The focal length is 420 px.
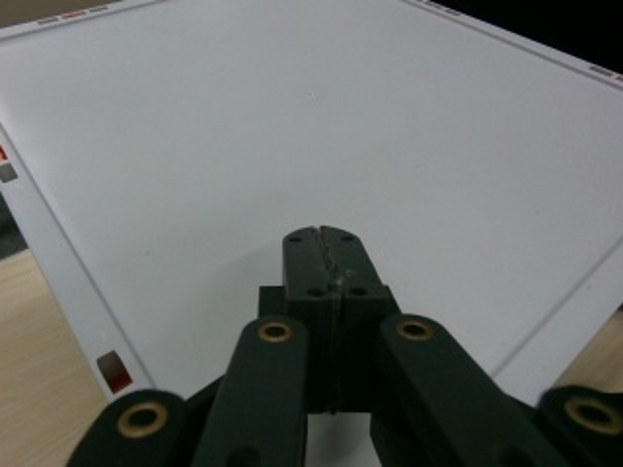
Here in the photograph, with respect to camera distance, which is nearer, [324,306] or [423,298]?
[324,306]

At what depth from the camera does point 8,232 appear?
1.105 meters

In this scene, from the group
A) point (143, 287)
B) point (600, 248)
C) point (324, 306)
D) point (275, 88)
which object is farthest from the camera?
point (275, 88)

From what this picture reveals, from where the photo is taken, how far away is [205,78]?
18.1cm

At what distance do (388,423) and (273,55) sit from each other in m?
0.174

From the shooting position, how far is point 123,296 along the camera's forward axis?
0.343 ft

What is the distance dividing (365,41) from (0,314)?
0.293 meters

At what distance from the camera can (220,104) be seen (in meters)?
0.168

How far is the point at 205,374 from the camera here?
0.302ft

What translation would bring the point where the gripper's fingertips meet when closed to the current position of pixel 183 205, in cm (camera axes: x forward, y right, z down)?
(1.5, -4.2, -1.6)

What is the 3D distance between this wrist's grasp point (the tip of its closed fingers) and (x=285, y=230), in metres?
0.018

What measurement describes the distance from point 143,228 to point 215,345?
4.5 centimetres

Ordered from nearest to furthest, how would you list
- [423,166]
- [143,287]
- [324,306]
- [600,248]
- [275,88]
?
[324,306] → [143,287] → [600,248] → [423,166] → [275,88]

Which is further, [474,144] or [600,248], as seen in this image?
[474,144]

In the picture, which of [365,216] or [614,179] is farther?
[614,179]

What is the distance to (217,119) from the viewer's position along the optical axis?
0.161m

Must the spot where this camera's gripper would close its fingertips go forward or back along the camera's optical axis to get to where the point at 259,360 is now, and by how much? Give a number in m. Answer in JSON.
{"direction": "back", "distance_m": 0.051}

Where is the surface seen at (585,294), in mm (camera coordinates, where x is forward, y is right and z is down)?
(118, 73, 17)

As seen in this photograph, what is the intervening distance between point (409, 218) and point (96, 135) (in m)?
0.114

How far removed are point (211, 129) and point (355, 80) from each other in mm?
70

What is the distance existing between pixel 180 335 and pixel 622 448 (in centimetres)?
8.2

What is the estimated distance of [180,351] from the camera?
9.6 centimetres

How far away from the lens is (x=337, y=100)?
17.6 cm

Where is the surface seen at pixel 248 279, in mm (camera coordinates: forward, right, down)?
(112, -17, 12)

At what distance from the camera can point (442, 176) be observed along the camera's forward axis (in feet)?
0.489

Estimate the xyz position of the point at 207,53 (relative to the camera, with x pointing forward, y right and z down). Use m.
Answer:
(0.195, -0.049, -0.085)

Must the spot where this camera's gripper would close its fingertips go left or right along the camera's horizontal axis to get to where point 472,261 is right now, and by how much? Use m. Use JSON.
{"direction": "right", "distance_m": 0.044}
